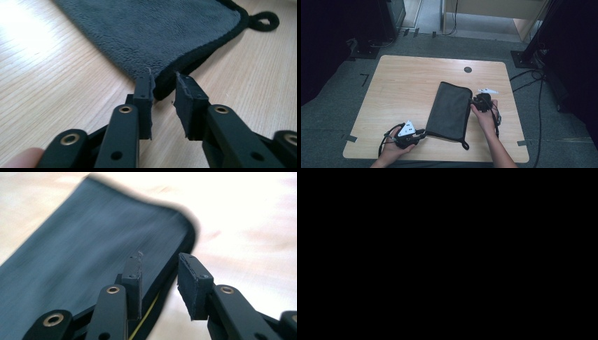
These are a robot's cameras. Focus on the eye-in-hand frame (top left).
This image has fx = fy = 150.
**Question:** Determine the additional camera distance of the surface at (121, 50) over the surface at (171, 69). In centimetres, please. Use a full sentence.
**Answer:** The range offset of the surface at (121, 50) beyond the surface at (171, 69) is 2.4cm.

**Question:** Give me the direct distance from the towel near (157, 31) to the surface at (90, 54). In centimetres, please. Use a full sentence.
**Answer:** Measured in 3D, the distance from the towel near (157, 31) to the surface at (90, 54) is 7.4cm.

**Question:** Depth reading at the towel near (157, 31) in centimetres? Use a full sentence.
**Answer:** The distance between the camera and the towel near (157, 31) comes out to 16.5cm.

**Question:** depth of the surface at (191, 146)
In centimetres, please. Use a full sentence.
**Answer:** Looking through the camera, the surface at (191, 146) is about 11.1cm away.

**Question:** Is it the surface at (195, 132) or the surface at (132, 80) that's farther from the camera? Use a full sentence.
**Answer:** Looking at the surface at (195, 132) and the surface at (132, 80), the one further back is the surface at (132, 80).

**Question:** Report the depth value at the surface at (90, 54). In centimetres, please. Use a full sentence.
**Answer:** Looking through the camera, the surface at (90, 54) is about 14.7cm away.

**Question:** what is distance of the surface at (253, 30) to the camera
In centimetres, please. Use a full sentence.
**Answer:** From the viewpoint of this photo, the surface at (253, 30) is 19.8cm away.

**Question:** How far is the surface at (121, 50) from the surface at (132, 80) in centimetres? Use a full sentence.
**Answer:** The actual distance between the surface at (121, 50) and the surface at (132, 80) is close to 3.4cm.

